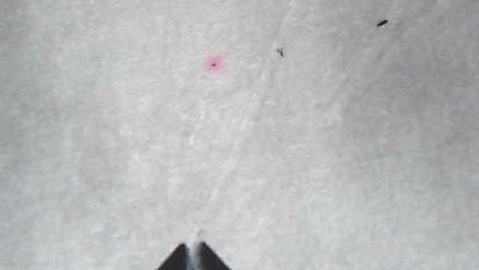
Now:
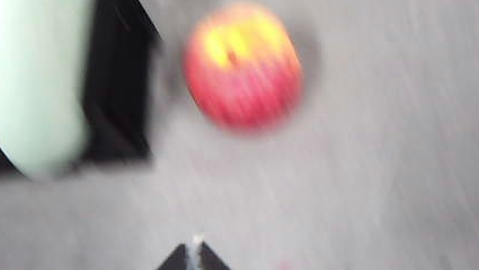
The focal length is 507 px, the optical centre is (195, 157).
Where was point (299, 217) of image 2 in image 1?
[221, 1]
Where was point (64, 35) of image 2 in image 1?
out of view
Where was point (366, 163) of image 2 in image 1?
out of view
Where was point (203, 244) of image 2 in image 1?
on the gripper
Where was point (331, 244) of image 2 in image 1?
[259, 25]
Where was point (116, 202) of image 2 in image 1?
[14, 19]
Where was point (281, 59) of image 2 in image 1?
out of view
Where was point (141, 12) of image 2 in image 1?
out of view
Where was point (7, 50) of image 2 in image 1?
out of view
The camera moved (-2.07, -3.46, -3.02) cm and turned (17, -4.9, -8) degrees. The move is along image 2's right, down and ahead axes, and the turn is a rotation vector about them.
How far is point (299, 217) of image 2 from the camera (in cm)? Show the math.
In image 1: (221, 1)
Lens distortion: small
Corrected for the turn = (221, 1) rotated by (-17, 4.9, 8) degrees = (273, 163)
Parallax in y = 163 - 217 = -54 px
Pixels from centre = 163 - 157 = 6 px
Depth = (focal length * move down - pixels from centre * move ahead) / parallax = (507 * (-3.46) - 6 * (-3.02)) / (-54) = (-1754.22 - (-18.12)) / (-54) = -1736.1 / (-54) = 32.1 cm
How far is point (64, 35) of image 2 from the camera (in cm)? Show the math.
In image 1: out of view, so can't triangulate
Depth: about 29.8 cm
